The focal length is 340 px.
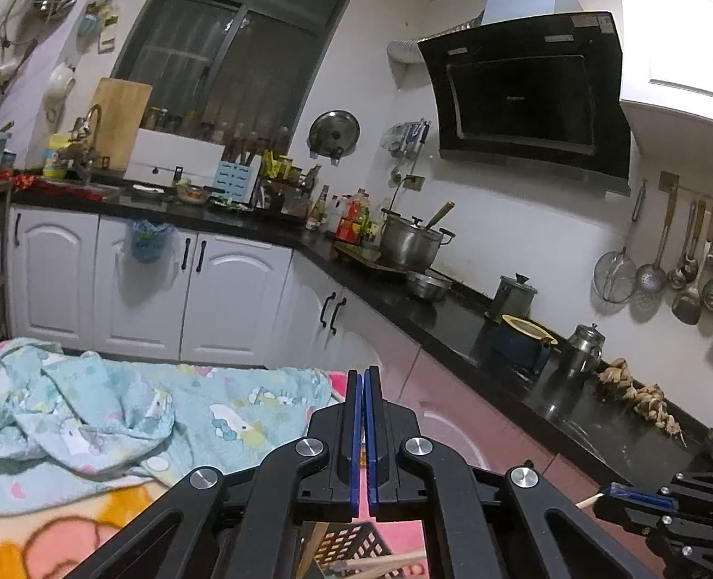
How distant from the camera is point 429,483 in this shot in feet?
0.214

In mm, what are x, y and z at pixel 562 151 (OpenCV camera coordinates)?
(689, -472, 905)

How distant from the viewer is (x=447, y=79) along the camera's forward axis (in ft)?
3.915

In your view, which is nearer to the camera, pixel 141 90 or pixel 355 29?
pixel 141 90

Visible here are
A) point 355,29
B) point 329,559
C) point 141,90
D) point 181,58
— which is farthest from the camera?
point 355,29

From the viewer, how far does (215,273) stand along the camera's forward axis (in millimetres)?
1257

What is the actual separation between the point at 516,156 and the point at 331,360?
99.5 cm

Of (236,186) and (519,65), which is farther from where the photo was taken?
(236,186)

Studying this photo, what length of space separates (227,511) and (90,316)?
4.663ft

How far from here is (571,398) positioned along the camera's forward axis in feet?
1.851

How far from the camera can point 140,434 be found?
322 mm

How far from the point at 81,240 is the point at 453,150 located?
5.143ft

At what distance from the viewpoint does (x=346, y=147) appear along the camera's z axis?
1.854 meters

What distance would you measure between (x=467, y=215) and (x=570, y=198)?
48.1 cm

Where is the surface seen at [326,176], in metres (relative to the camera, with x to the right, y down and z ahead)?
(-0.175, -0.665, 1.889)

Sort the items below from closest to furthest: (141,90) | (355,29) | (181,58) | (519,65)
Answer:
(519,65) < (141,90) < (181,58) < (355,29)

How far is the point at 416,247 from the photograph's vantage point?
1.189 metres

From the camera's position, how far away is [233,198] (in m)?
1.657

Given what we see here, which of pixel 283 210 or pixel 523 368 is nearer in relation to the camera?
pixel 523 368

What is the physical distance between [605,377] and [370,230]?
1283 mm

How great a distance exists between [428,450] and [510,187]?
1353 mm

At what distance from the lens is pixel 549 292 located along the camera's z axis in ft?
3.330

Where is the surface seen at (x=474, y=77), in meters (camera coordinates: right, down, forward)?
(0.463, -0.843, 1.074)
